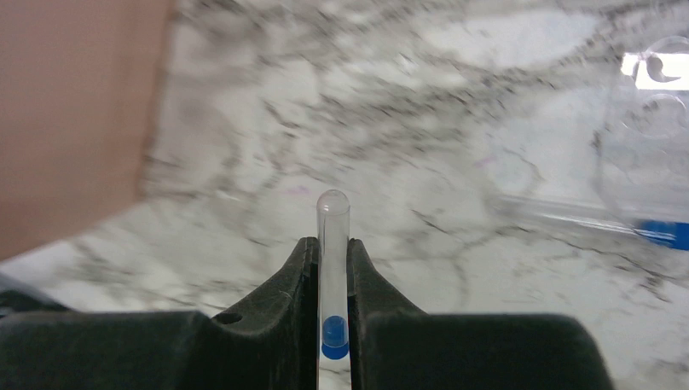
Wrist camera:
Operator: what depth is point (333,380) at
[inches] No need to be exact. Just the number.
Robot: 11
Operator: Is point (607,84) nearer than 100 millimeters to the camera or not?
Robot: Nope.
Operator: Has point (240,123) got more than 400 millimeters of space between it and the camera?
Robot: Nope.
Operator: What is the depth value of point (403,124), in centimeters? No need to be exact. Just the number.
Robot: 21
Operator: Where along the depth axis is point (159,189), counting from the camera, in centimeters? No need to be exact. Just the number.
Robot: 30
